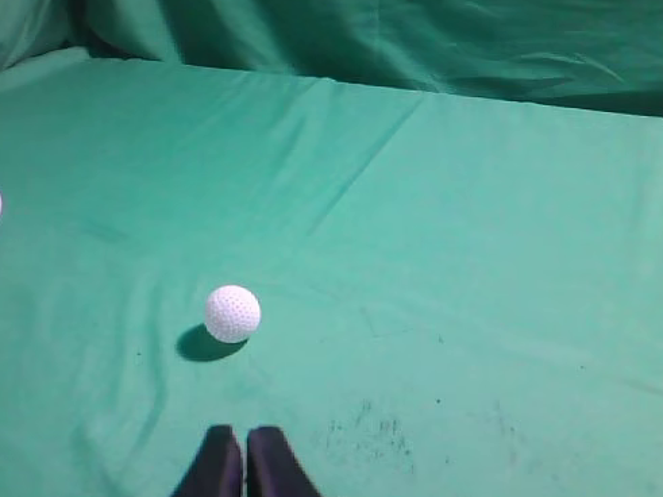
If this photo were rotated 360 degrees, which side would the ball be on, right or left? Left
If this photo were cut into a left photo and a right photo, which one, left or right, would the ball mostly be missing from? Right
